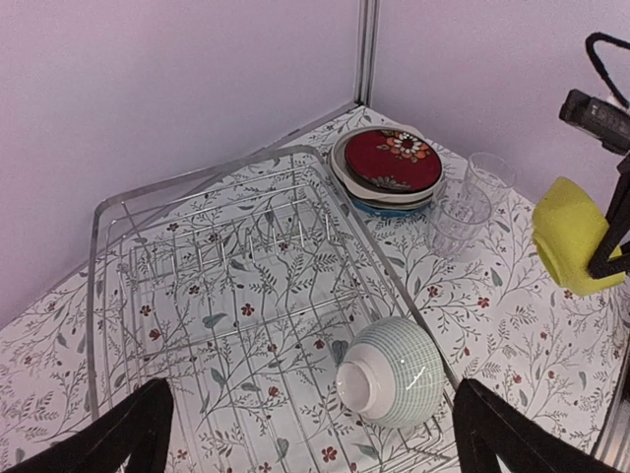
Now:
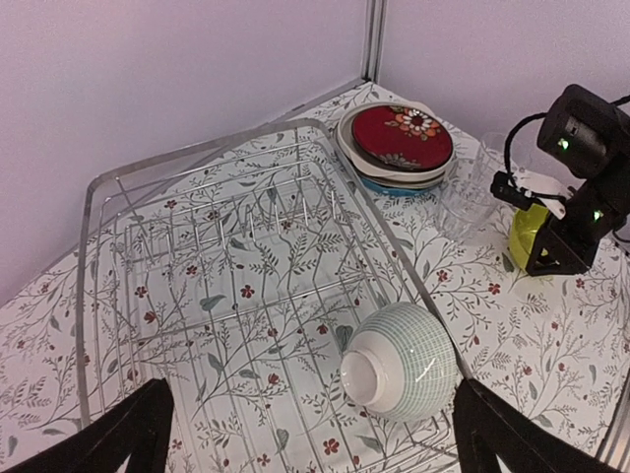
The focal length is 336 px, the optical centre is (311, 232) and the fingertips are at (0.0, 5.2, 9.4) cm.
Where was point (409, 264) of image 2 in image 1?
[399, 281]
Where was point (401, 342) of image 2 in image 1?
[391, 353]
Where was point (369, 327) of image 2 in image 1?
[362, 340]
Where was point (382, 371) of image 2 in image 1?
[374, 380]
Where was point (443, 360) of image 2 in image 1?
[431, 368]
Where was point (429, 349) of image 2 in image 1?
[418, 358]
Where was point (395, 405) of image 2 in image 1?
[387, 411]
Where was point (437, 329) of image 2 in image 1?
[425, 340]
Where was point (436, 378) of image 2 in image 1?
[425, 386]
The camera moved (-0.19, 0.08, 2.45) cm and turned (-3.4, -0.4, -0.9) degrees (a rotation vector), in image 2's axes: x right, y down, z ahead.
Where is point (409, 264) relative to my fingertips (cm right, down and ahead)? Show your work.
Match in image 1: (399, 281)
Lens distortion: small
With the camera's turn undone = (399, 281) rotated by (3.4, 0.4, 0.9) degrees = (400, 262)
Parallax in x = 400 − 409 = -9 px, too small to triangulate
Depth by eye ≈ 28.7 cm
Right of the camera ≈ 8.6 cm
Down from the camera ≈ 2.8 cm
From the fingertips = (right, down, depth) − fingertips = (8.6, 2.8, 28.7) − (0.0, 5.2, 9.4) = (8.6, -2.4, 19.3) cm
Would closing now pinch that exact spot? no
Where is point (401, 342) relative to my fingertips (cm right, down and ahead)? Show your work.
Match in image 1: (391, 353)
Lens distortion: small
With the camera's turn undone = (391, 353) rotated by (3.4, 0.4, 0.9) degrees = (390, 332)
Parallax in x = 390 − 401 = -11 px
Pixels from centre = 390 − 311 = 79 px
Depth = (focal length × move right − pixels from centre × move ahead) / parallax = (336 × (-0.19) − 79 × 2.45) / (-11) = (-63.84 − 193.55) / (-11) = -257.39 / (-11) = 23.4 cm
Right of the camera ≈ 6.6 cm
Down from the camera ≈ 8.2 cm
From the fingertips = (right, down, depth) − fingertips = (6.6, 8.2, 23.4) − (0.0, 5.2, 9.4) = (6.6, 3.0, 14.0) cm
Would closing now pinch that exact spot? no
